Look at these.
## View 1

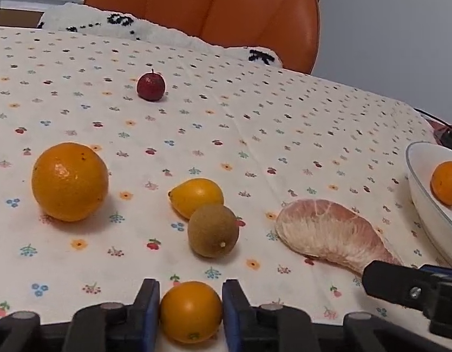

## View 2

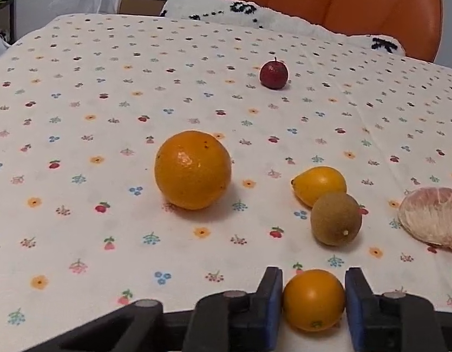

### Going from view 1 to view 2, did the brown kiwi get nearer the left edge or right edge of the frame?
right edge

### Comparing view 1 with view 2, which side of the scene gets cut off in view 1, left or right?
left

